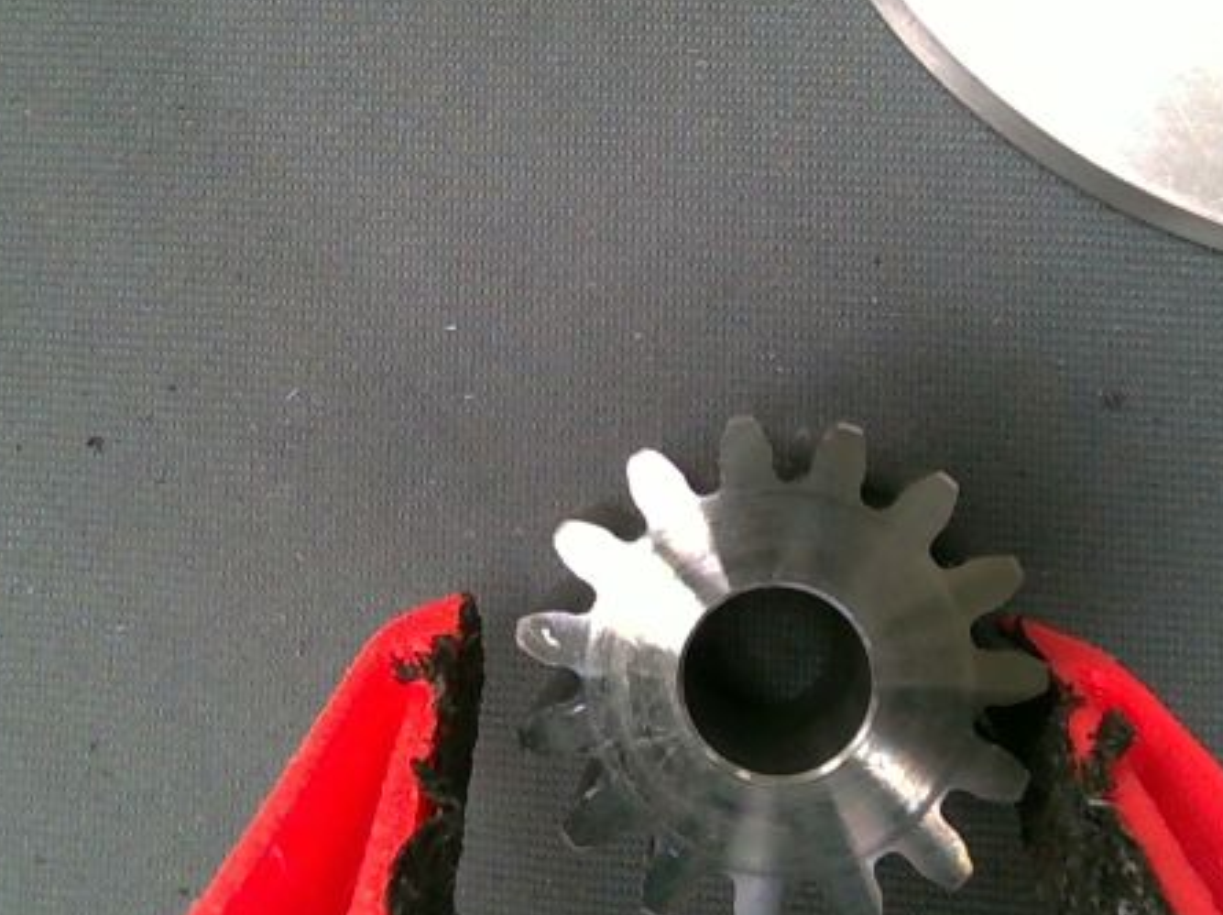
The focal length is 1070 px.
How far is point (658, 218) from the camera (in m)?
0.111
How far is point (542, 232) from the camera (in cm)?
11.2
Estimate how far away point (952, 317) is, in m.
0.108
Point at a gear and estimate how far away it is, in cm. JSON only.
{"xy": [768, 792], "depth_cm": 8.1}
